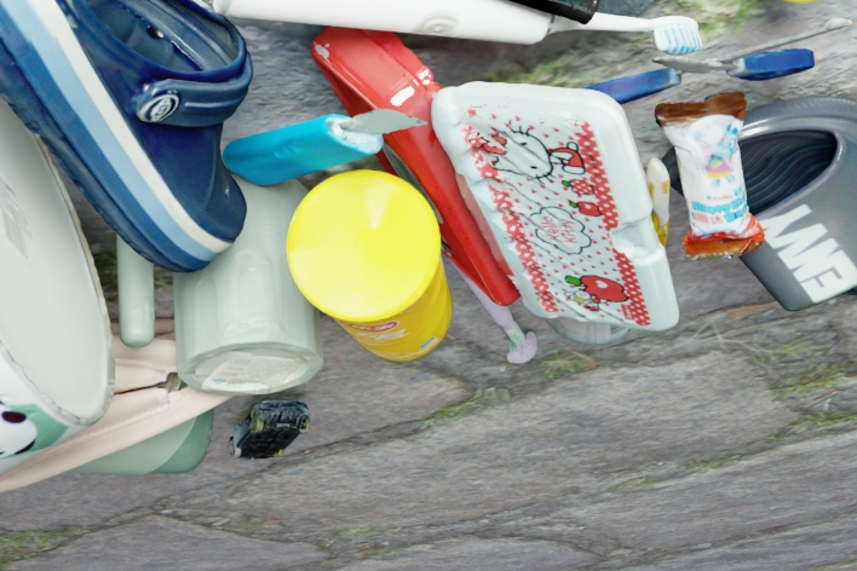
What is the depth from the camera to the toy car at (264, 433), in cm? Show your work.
Edges: (235, 429), (306, 429)
Actual size across the view ~ 6.0 cm
Size in the image = 306 - 235 = 71 px
Focal length ~ 1110 px
Distance from the camera = focal length * actual size / size in the image = 1110 * 6.0 / 71 = 93.8 cm
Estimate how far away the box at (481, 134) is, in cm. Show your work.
Edges: (388, 32), (608, 340)
Actual size across the view ~ 18.1 cm
Size in the image = sqrt((608 - 388)**2 + (340 - 32)**2) = 379 px
Distance from the camera = focal length * actual size / size in the image = 1110 * 18.1 / 379 = 53.0 cm
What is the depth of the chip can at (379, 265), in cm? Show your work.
Edges: (382, 171), (382, 359)
Actual size across the view ~ 10.3 cm
Size in the image = 359 - 171 = 188 px
Distance from the camera = focal length * actual size / size in the image = 1110 * 10.3 / 188 = 60.8 cm
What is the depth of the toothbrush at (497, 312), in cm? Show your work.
Edges: (462, 270), (512, 364)
Actual size across the view ~ 7.4 cm
Size in the image = sqrt((512 - 462)**2 + (364 - 270)**2) = 106 px
Distance from the camera = focal length * actual size / size in the image = 1110 * 7.4 / 106 = 77.5 cm
